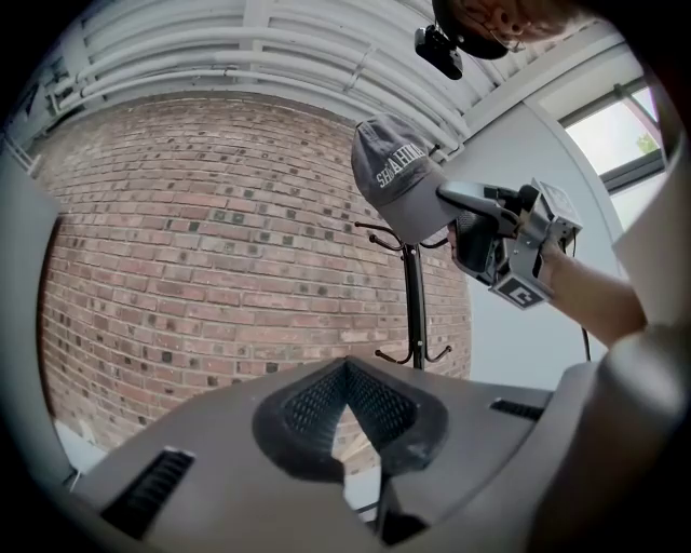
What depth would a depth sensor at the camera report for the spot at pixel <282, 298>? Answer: 576 mm
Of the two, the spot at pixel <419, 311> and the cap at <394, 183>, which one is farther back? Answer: the spot at pixel <419, 311>
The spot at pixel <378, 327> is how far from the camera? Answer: 720 mm
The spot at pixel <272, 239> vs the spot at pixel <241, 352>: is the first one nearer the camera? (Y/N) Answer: N
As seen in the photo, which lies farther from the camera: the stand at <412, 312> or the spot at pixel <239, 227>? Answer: the spot at pixel <239, 227>
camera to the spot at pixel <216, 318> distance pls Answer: 467 mm
